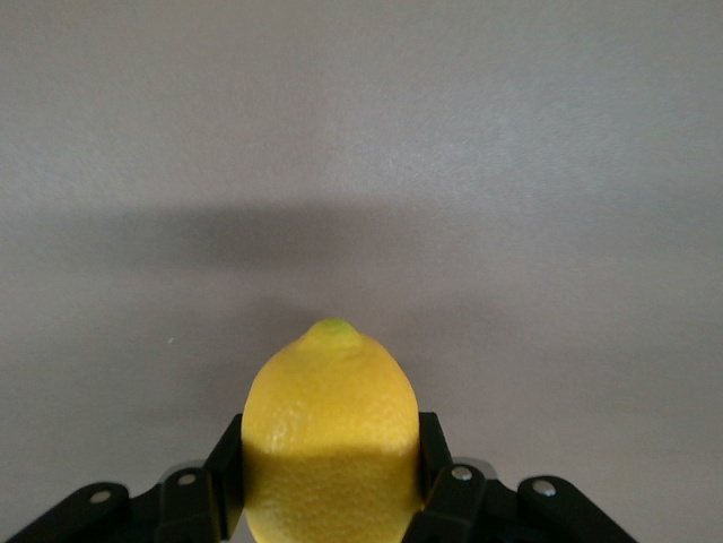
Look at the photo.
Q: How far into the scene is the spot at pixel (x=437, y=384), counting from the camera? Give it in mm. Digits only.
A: 216
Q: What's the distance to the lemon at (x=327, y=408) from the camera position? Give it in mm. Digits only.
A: 125
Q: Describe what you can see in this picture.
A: A yellow lemon with a greenish tip sits between the black fingers of a gripper, in front of a plain grey surface with soft shadows.
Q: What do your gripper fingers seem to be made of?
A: They seem to be made of black plastic, with metal screws or pins at the joints.
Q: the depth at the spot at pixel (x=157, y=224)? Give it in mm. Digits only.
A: 205
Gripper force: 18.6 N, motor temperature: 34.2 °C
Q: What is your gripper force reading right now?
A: 18.6 N
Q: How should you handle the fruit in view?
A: Grip it gently but firmly, without squashing it.
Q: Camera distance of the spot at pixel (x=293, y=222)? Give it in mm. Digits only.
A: 203
